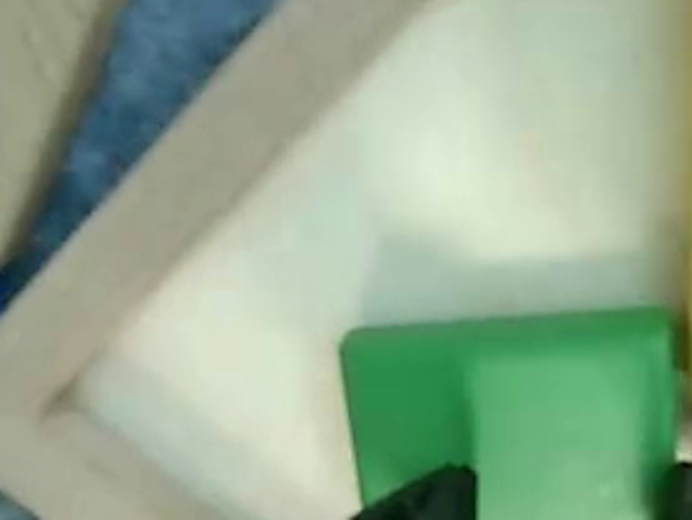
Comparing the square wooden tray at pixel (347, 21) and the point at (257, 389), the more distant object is the point at (257, 389).
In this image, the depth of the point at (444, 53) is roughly 11.6 centimetres.
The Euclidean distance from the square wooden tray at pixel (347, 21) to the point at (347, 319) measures 3.4 centimetres.
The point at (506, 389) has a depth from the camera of 11.9 centimetres.
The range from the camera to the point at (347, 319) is 12.8 centimetres.
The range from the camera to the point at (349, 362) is 12.2 centimetres.
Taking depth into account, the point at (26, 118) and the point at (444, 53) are 4.2 centimetres apart.
